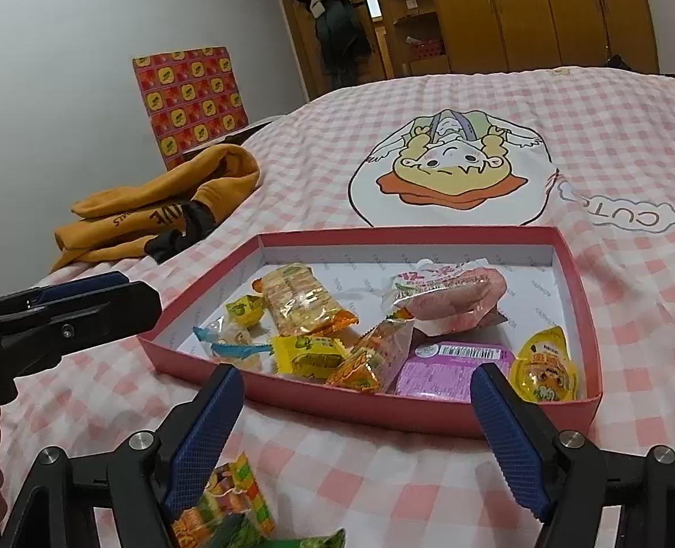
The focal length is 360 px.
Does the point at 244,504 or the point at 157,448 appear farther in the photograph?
the point at 244,504

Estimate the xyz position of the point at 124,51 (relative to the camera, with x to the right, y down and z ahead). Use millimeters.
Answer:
(-1230, -1248, 1454)

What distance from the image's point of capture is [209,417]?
88 millimetres

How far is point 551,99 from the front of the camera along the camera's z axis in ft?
1.545

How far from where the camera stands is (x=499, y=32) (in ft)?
6.051

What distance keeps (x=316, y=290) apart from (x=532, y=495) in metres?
0.203

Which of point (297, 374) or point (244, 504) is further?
point (297, 374)

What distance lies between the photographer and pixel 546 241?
0.795ft

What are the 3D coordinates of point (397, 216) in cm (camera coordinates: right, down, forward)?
(6.4, -6.2, 37.5)

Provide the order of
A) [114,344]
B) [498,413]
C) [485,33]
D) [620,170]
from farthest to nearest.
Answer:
1. [485,33]
2. [620,170]
3. [114,344]
4. [498,413]

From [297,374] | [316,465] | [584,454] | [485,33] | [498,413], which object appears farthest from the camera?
[485,33]

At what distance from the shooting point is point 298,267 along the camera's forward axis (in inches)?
11.32

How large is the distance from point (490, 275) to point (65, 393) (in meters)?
0.329

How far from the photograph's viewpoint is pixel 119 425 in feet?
0.598

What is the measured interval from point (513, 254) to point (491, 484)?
0.628ft

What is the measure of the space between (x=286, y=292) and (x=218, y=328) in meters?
0.059

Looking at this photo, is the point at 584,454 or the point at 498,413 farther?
the point at 498,413

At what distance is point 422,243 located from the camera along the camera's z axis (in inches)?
11.48

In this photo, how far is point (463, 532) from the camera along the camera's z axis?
0.101 m

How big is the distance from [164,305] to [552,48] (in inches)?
105.52

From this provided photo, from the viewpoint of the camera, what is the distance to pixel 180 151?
6.394 feet

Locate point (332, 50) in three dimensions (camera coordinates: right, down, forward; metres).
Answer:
(-0.072, -1.886, 2.583)

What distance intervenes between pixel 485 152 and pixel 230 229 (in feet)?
1.206
